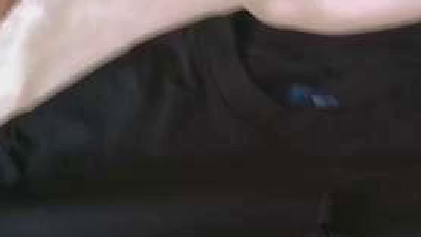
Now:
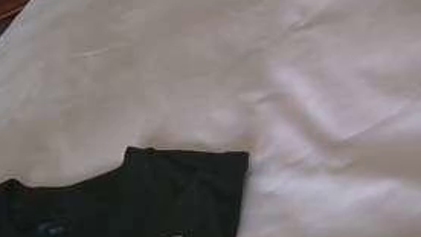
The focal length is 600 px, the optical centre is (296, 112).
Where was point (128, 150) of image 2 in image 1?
out of view
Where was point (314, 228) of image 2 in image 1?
out of view
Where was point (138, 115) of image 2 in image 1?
out of view
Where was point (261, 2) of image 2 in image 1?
out of view
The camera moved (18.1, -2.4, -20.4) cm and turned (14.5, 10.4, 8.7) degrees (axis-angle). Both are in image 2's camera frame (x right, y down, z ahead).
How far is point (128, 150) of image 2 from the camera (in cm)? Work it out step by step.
Match in image 1: out of view, so can't triangulate
Estimated depth ~ 56.4 cm
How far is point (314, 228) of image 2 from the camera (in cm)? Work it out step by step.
Match in image 1: out of view, so can't triangulate
Estimated depth ~ 42.1 cm
